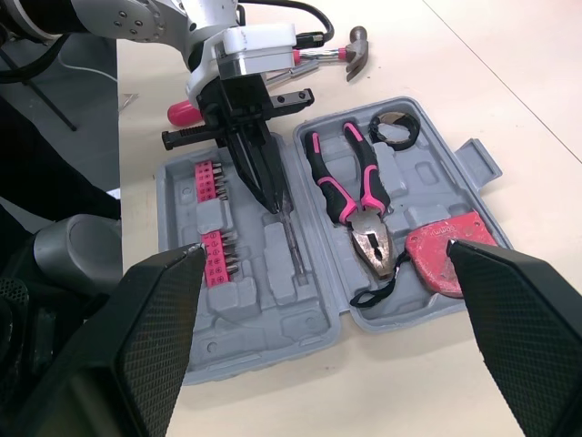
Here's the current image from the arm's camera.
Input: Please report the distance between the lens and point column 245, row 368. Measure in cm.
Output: 22.5
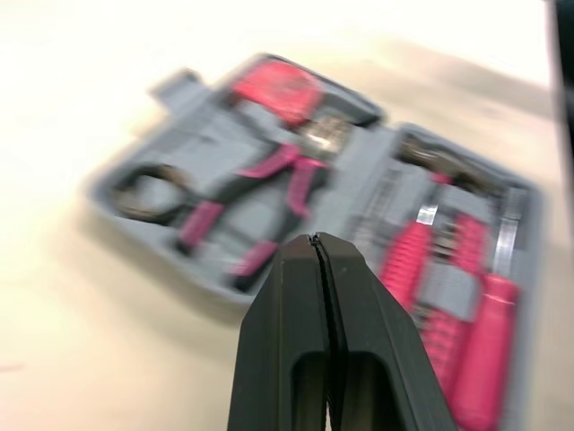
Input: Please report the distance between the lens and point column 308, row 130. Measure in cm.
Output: 25.4
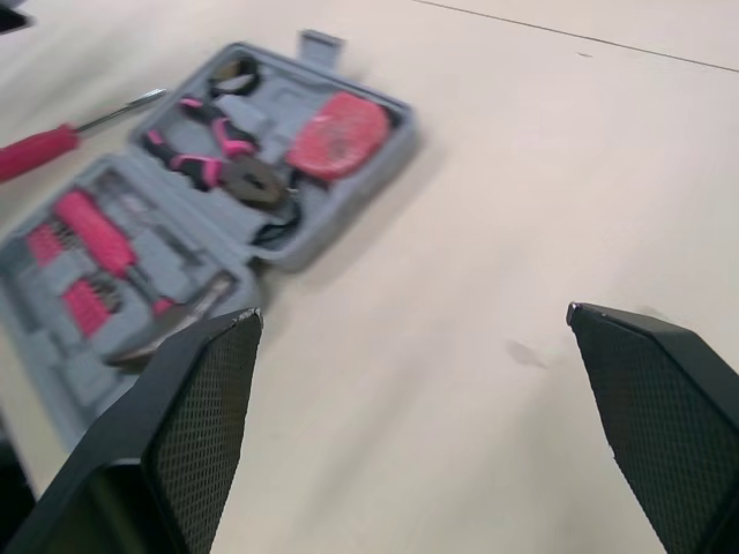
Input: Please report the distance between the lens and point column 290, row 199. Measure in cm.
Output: 25.5
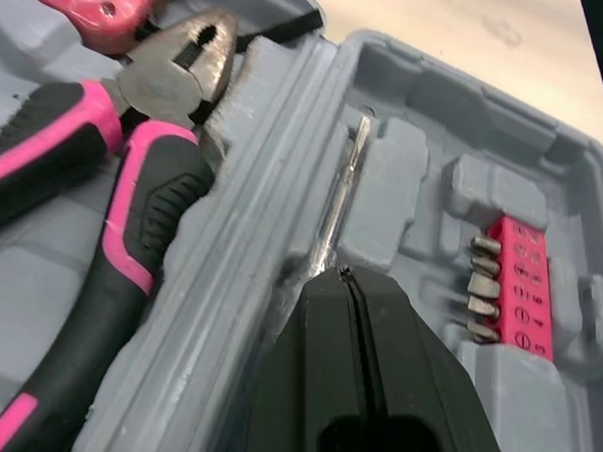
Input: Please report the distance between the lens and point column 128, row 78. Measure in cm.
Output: 12.5
